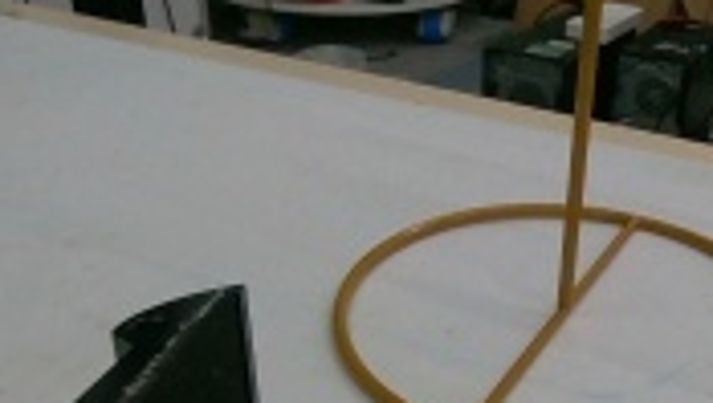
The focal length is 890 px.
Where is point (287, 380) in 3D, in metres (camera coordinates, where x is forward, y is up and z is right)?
(0.273, -0.055, -0.020)

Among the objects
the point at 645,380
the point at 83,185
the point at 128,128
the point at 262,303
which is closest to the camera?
the point at 645,380

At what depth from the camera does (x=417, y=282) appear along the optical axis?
0.323 metres

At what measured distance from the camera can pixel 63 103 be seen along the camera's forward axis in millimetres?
509

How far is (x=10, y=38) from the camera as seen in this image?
2.049ft

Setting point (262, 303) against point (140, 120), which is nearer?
point (262, 303)

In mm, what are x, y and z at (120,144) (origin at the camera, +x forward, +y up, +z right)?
(452, 25, -109)

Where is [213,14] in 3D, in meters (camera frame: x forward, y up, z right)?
(2.900, 0.563, -0.414)

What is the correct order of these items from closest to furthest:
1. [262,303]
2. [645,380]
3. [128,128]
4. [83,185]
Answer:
[645,380]
[262,303]
[83,185]
[128,128]

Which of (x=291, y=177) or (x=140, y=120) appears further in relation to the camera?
(x=140, y=120)

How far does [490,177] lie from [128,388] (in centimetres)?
34.3

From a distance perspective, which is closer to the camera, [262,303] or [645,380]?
[645,380]

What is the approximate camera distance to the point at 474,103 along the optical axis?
0.500 m

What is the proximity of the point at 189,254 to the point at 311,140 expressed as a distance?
0.406ft

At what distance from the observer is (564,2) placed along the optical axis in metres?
1.889

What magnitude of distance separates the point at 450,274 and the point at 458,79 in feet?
7.569

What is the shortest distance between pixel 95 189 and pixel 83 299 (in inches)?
3.72

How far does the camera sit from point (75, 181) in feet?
1.364

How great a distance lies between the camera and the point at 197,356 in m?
0.088

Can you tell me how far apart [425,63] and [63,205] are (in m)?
2.418

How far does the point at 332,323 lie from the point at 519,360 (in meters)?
0.063

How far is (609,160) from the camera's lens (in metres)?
0.423

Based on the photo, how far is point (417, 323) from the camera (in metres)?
0.297
